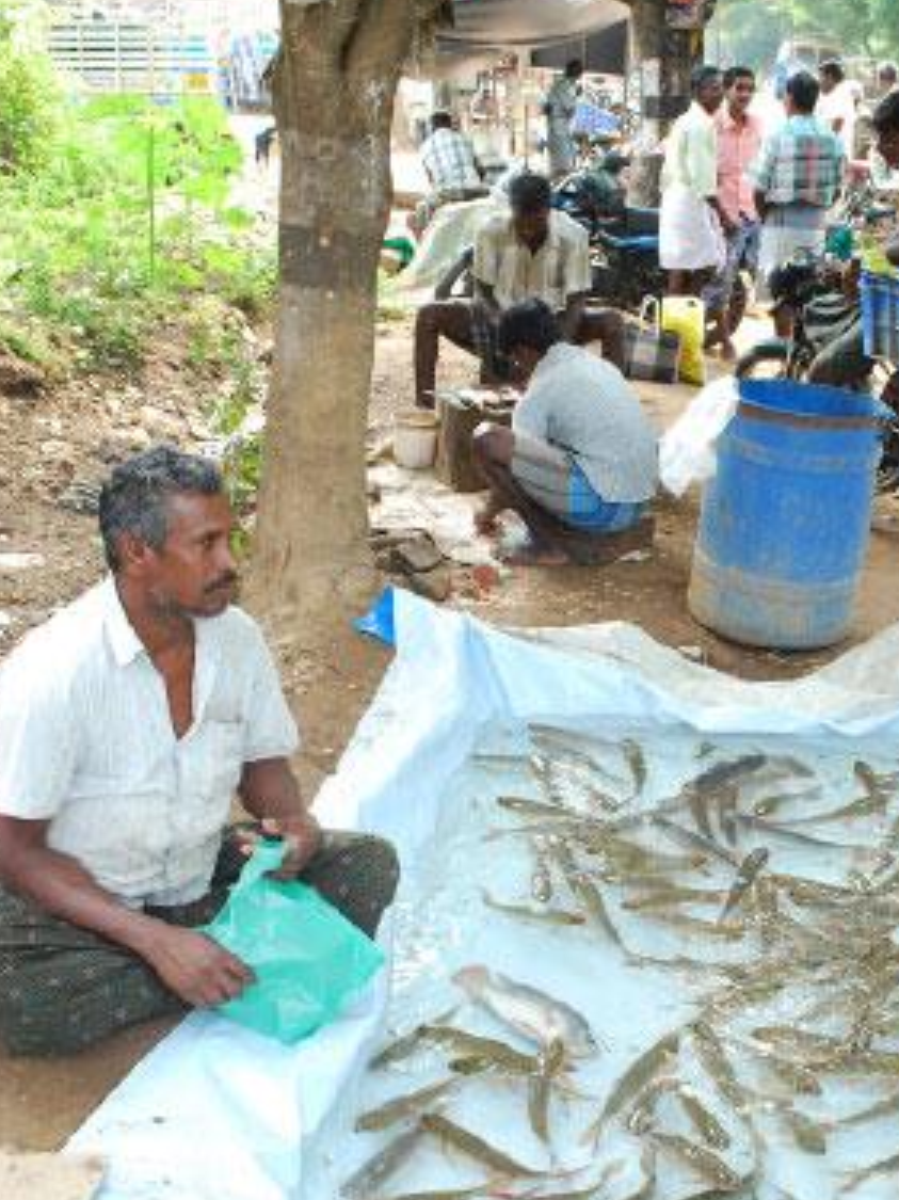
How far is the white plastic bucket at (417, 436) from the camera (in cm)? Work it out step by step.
Opposite edges: (416, 408), (416, 472)
Real size parallel to the image plane ≈ 33.2 cm
Apparent size = 472 − 408 = 64 px
Focal length ≈ 1430 px
Depth = focal length × real size ÷ apparent size = 1430 × 33.2 ÷ 64 = 741.8 cm
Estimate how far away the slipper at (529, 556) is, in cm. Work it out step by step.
Opposite edges: (497, 555), (568, 555)
Real size parallel to the image plane ≈ 32.0 cm
Apparent size = 568 − 497 = 71 px
Depth = focal length × real size ÷ apparent size = 1430 × 32.0 ÷ 71 = 644.5 cm
